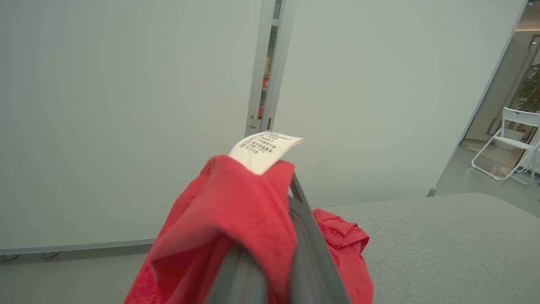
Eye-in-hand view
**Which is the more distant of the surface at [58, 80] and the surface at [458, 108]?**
Looks like the surface at [458, 108].

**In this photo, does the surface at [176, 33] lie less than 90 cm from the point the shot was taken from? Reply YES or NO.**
YES

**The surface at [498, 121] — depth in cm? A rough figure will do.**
It's about 293 cm away.

